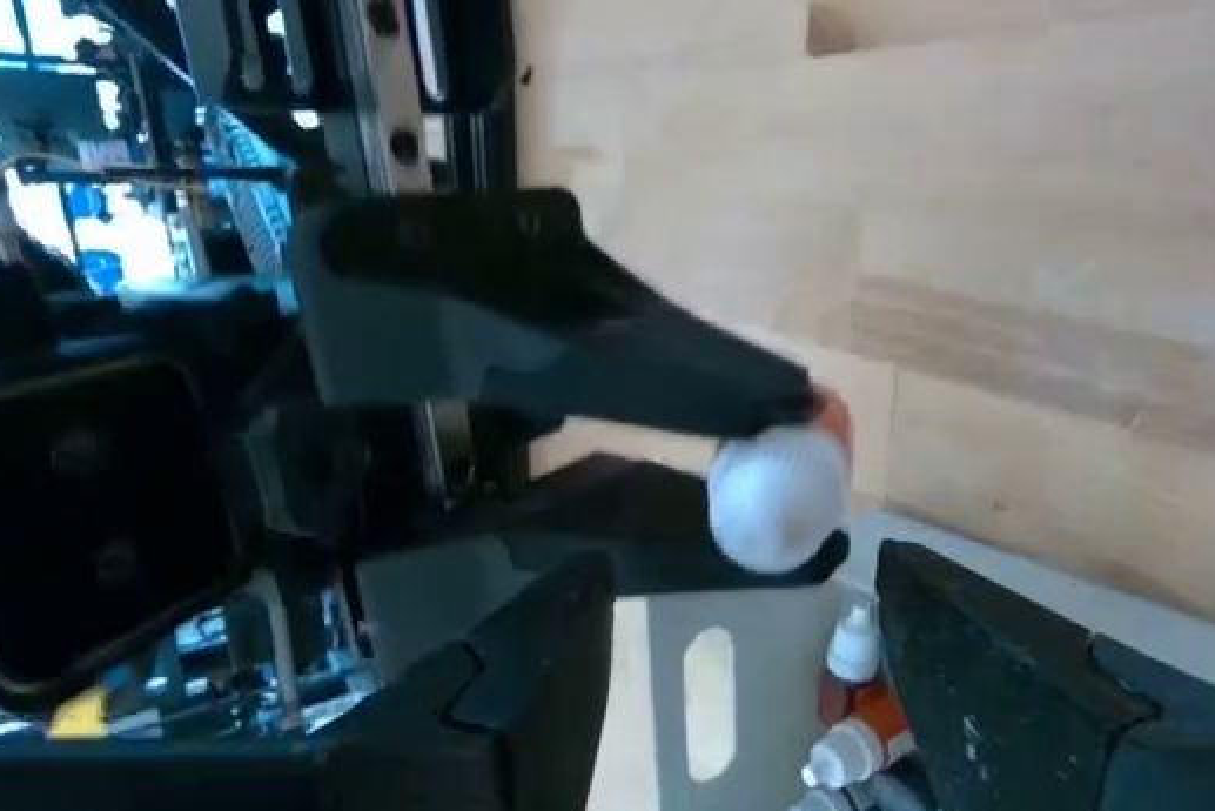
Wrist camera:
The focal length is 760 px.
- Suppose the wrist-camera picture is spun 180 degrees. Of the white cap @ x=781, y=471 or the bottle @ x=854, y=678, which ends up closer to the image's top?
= the bottle
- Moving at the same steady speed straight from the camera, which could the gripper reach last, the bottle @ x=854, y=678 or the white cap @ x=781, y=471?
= the bottle
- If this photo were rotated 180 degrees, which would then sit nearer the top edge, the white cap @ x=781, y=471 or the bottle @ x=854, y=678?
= the bottle
